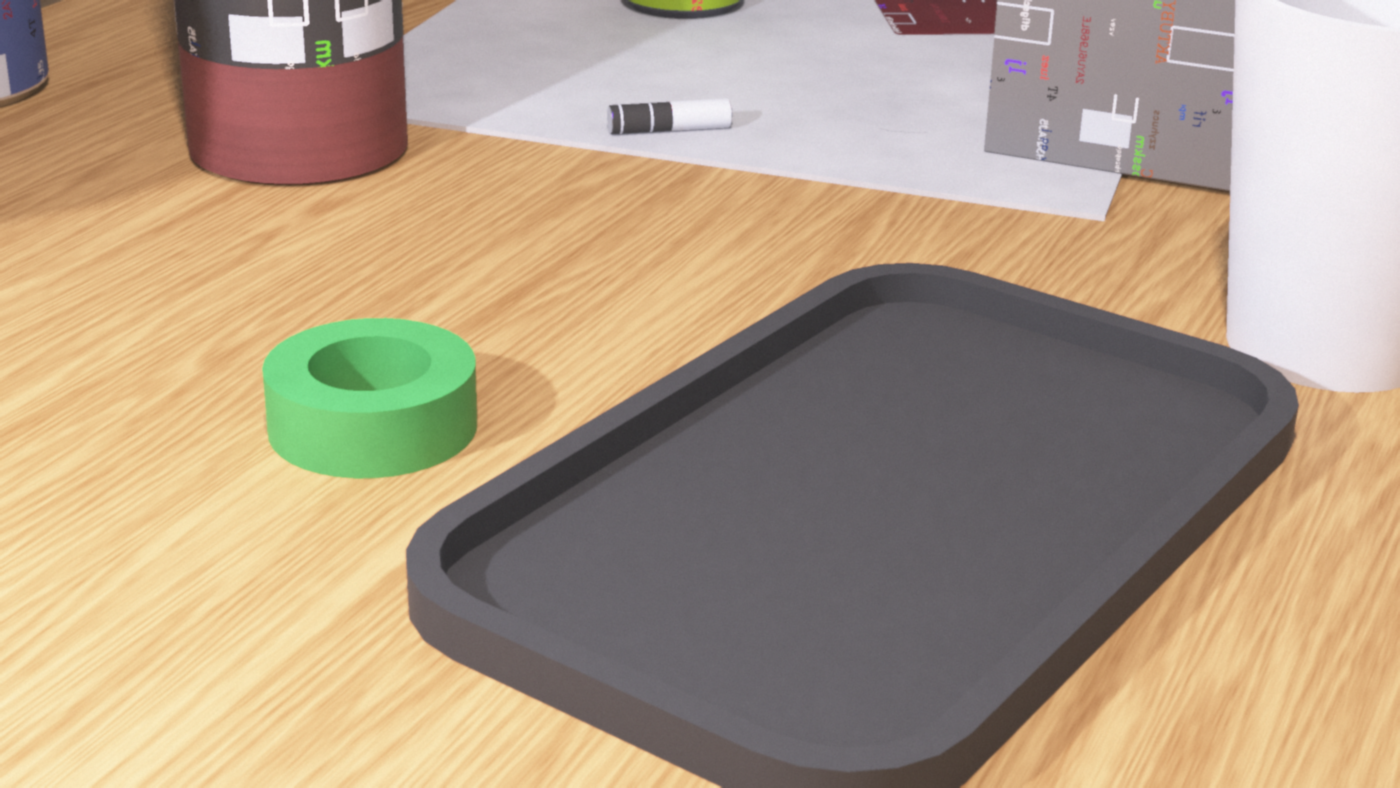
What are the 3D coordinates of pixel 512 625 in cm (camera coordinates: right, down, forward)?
(-4.0, 5.0, 44.3)

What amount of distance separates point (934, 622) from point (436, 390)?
144 millimetres

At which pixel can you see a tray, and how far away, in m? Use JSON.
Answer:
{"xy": [853, 529], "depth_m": 0.500}

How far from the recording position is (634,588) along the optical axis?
474 millimetres

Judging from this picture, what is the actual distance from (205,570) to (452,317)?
0.15 m

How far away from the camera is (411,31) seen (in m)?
0.84

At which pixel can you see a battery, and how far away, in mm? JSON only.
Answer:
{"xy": [669, 116], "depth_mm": 738}

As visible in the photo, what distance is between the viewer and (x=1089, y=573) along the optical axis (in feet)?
1.59

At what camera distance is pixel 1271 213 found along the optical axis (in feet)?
1.85

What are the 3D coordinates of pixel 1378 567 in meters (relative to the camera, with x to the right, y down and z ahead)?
(0.163, 0.042, 0.496)

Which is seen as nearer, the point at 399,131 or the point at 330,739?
the point at 330,739

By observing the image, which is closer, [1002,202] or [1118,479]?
[1118,479]

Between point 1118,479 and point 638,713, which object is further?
point 1118,479

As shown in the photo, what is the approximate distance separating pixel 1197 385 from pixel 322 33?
0.30m

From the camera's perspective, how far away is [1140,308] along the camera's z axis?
624mm

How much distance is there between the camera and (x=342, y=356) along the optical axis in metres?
0.55

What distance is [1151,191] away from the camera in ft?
2.33

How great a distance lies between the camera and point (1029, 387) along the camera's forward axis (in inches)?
22.41

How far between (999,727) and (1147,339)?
187 mm
